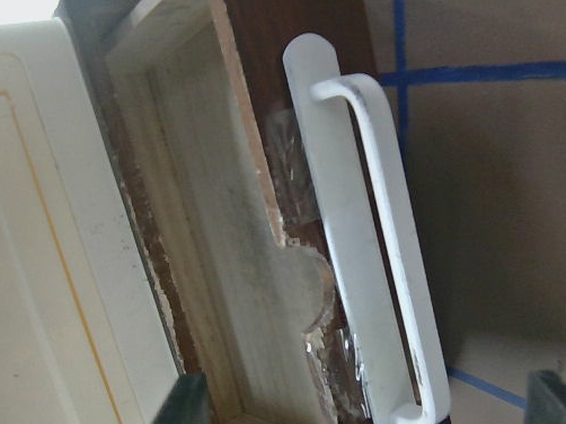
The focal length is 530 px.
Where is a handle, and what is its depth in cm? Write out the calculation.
Pixel: (316, 82)
Endpoints: (330, 252), (415, 232)
Size in the image = √((415 − 330)² + (252 − 232)²) = 87 px
Actual size ≈ 3.7 cm
Distance from the camera = focal length × actual size ÷ size in the image = 530 × 3.7 ÷ 87 = 22.5 cm
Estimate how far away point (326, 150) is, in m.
0.220
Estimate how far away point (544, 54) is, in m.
0.297
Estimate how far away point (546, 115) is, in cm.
30.8
